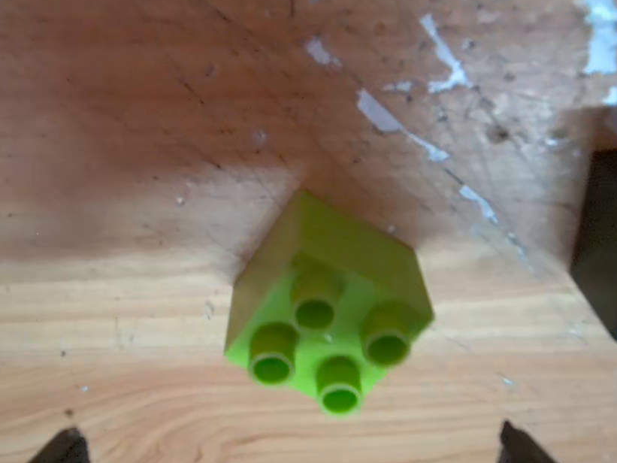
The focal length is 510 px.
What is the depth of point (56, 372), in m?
0.14
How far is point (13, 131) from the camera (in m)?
0.10
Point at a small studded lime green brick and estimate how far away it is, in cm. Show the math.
Position in the image: (329, 320)
Edge pixels: (276, 387), (380, 231)
Apparent size = √((380 - 276)² + (387 - 231)²) = 187 px
Real size ≈ 3.7 cm
Distance from the camera = focal length · real size / apparent size = 510 · 3.7 / 187 = 10.1 cm
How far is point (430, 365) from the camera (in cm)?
13.3
